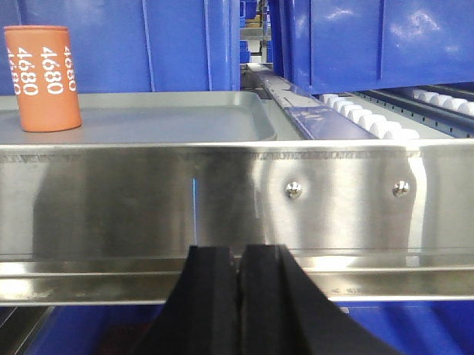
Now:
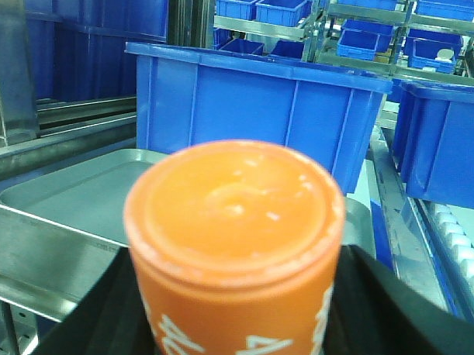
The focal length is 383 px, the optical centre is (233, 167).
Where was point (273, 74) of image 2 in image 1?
out of view
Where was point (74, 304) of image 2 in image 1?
out of view
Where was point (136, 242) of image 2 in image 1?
moved
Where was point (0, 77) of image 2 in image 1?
out of view
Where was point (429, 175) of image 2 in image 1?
[310, 66]
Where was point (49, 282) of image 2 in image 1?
out of view
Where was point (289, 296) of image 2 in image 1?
moved
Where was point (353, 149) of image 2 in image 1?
[224, 33]
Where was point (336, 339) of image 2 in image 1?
on the gripper
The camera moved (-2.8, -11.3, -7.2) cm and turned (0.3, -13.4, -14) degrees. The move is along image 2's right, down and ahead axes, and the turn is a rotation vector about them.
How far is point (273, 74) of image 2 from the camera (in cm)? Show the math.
In image 1: out of view, so can't triangulate
Depth ≈ 47.5 cm
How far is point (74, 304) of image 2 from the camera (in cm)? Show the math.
In image 1: out of view, so can't triangulate
Depth ≈ 32.4 cm
